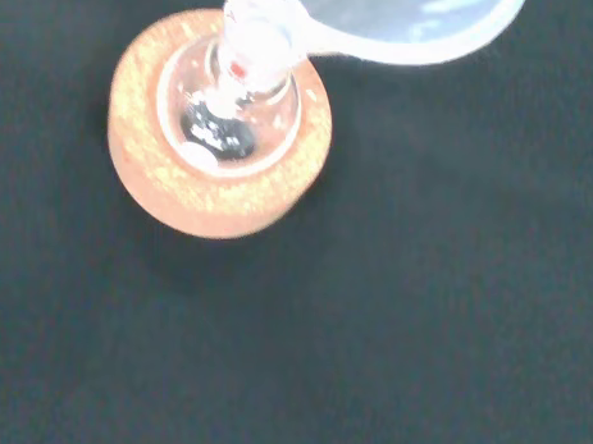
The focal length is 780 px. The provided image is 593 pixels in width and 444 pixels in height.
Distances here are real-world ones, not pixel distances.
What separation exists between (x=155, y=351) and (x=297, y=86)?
0.353 feet

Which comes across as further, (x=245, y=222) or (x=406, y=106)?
(x=406, y=106)

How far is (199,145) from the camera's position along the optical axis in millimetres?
267

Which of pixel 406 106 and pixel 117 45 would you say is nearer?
pixel 117 45

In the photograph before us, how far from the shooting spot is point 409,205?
321mm

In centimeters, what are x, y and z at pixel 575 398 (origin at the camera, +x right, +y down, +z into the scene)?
(11.4, 7.2, 31.8)

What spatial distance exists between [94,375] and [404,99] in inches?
6.58

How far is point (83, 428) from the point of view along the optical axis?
26.8 cm

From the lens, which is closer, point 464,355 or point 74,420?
point 74,420

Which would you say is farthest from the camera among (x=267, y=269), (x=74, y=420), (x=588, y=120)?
(x=588, y=120)

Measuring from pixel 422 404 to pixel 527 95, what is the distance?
14.8 centimetres

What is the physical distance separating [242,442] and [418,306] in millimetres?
86

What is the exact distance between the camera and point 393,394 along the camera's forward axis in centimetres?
29.9

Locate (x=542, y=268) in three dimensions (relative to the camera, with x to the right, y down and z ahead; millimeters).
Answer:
(105, 20, 330)

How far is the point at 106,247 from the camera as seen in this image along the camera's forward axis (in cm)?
28.5

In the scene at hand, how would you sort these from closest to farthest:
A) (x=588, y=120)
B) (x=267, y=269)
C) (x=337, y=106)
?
(x=267, y=269) → (x=337, y=106) → (x=588, y=120)

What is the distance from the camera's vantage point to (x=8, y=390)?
0.265 meters

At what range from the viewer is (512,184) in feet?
1.104

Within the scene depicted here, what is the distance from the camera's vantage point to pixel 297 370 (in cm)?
29.2

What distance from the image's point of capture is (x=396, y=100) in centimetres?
33.2

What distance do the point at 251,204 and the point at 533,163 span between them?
14.0 centimetres

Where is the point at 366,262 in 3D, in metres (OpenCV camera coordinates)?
(0.028, 0.016, 0.310)

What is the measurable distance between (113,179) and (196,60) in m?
0.057
